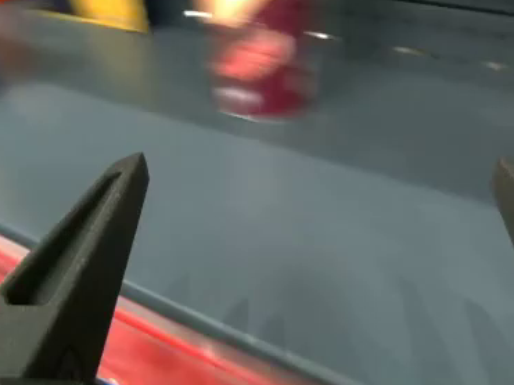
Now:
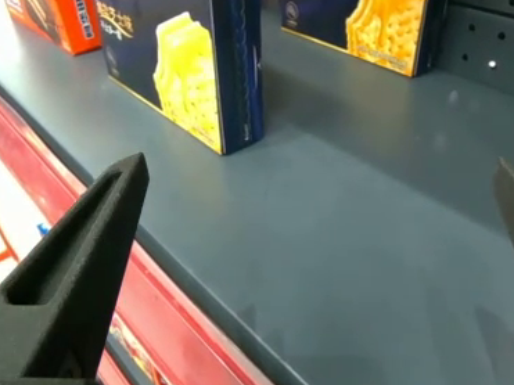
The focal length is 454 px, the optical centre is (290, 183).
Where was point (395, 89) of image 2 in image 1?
[127, 42]
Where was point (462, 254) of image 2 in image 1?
[144, 133]
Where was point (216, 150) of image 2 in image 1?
out of view
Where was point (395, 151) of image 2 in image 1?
[114, 82]
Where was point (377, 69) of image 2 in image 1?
[116, 31]
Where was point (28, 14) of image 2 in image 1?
out of view
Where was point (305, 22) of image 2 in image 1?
[57, 4]
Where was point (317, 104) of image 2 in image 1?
[59, 61]
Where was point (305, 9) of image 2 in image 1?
out of view
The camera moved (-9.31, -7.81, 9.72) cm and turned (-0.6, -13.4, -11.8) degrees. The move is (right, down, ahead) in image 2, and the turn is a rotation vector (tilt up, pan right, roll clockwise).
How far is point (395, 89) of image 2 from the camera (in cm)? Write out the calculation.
Match in image 1: (127, 42)
Lens distortion: small
With the camera's turn undone = (127, 42) rotated by (0.6, 13.4, 11.8) degrees = (269, 25)
Parallax in x = 269 - 395 = -126 px
Pixels from centre = 269 - 290 = -21 px
Depth = (focal length · move right - pixels from centre · move ahead) / parallax = (454 · (-9.31) - (-21) · 9.72) / (-126) = (-4226.74 - (-204.12)) / (-126) = -4022.62 / (-126) = 31.9 cm
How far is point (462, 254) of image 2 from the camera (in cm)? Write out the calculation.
Match in image 1: (144, 133)
Lens distortion: small
With the camera's turn undone = (144, 133) rotated by (0.6, 13.4, 11.8) degrees = (267, 113)
Parallax in x = 267 - 462 = -195 px
Pixels from centre = 267 - 290 = -23 px
Depth = (focal length · move right - pixels from centre · move ahead) / parallax = (454 · (-9.31) - (-23) · 9.72) / (-195) = (-4226.74 - (-223.56)) / (-195) = -4003.18 / (-195) = 20.5 cm
